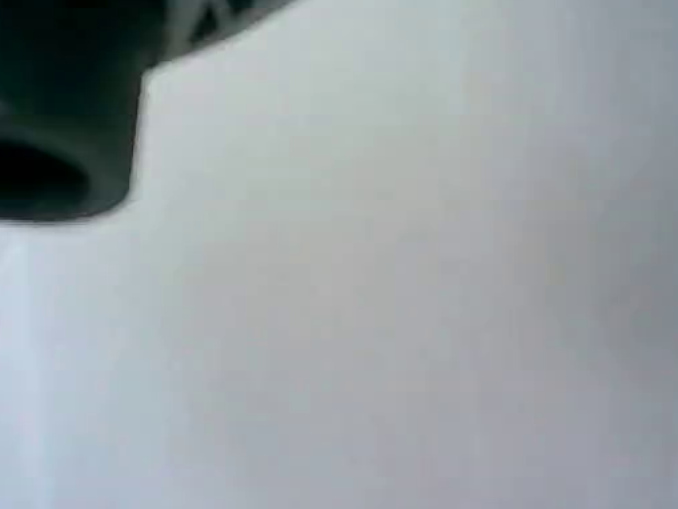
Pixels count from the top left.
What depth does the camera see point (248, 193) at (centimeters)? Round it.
about 21 centimeters
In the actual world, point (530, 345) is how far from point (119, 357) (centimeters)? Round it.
about 15 centimeters
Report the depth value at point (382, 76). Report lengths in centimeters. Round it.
about 21 centimeters
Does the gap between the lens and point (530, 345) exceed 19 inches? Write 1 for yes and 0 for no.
0
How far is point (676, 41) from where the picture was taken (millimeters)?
about 213 millimeters
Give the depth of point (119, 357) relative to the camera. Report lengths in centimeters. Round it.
about 21 centimeters
